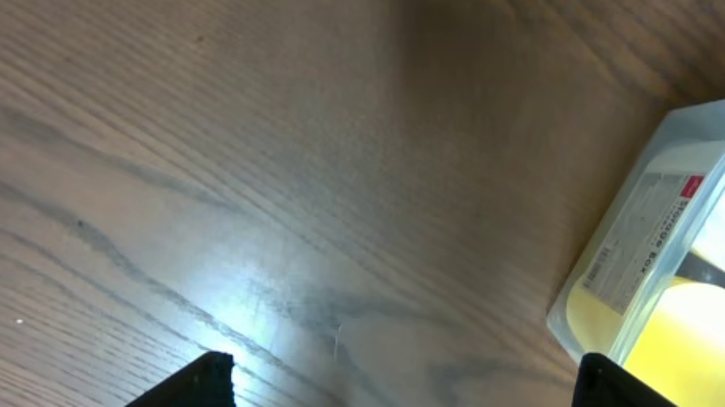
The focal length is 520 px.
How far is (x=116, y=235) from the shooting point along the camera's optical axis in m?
0.310

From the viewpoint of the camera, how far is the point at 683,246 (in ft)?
0.727

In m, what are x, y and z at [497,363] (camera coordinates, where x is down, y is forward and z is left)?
(0.103, 0.327, -0.088)

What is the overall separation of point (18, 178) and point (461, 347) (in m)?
0.281

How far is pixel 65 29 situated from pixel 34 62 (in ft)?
0.085

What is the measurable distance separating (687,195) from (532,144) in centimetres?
9.8

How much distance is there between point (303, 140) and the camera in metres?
0.306

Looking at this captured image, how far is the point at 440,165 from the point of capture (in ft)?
1.016

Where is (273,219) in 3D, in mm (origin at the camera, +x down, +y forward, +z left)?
(9, 311, 53)

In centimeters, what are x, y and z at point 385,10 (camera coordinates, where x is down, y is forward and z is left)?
(-11.2, 29.7, -1.4)

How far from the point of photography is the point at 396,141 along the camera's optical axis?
1.008 ft

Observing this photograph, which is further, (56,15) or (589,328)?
(56,15)

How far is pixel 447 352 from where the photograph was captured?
1.066 ft

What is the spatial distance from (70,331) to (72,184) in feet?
0.290

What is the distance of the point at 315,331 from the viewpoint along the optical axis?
0.321m

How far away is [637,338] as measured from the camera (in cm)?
22.4

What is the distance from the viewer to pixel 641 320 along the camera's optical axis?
22.5 cm

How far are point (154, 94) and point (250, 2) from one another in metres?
0.076

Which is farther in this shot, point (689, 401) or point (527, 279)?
point (527, 279)

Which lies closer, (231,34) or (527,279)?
(231,34)

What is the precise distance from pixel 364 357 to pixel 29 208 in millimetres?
215
